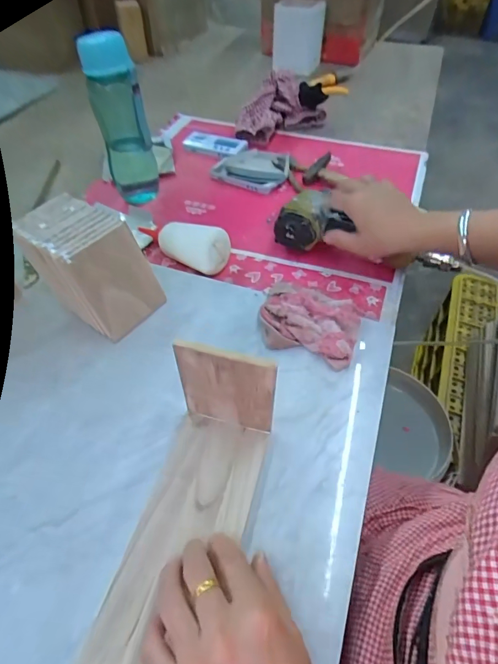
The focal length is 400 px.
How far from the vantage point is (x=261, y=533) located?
13.22 inches

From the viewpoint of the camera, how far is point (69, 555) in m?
0.326

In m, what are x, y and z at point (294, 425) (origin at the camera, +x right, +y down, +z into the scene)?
(0.046, 0.094, 0.397)

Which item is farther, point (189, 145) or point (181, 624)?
point (189, 145)

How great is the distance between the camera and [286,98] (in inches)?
34.43

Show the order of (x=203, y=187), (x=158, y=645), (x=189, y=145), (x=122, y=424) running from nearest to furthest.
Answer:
(x=158, y=645) < (x=122, y=424) < (x=203, y=187) < (x=189, y=145)

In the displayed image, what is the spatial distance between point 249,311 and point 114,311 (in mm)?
160

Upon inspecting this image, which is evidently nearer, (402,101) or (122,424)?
(122,424)

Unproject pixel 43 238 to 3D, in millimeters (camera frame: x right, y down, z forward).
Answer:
(-224, -102, 431)

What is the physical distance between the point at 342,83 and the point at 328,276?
0.736 metres

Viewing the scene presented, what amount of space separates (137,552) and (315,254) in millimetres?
432

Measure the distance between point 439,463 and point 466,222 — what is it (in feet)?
1.725

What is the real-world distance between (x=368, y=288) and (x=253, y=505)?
32.8cm

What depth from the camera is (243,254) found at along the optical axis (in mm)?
596

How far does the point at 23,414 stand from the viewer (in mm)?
414

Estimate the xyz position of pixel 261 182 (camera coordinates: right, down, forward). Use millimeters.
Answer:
(23, -275, 726)

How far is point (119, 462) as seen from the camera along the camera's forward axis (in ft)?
1.239

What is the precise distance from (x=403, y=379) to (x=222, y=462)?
563 mm

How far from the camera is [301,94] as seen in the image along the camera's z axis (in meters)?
0.848

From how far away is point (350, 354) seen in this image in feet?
1.448

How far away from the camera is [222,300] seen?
1.673 feet

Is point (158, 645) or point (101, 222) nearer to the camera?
point (158, 645)

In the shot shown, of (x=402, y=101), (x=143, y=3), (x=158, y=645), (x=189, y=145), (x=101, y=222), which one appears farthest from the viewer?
(x=143, y=3)
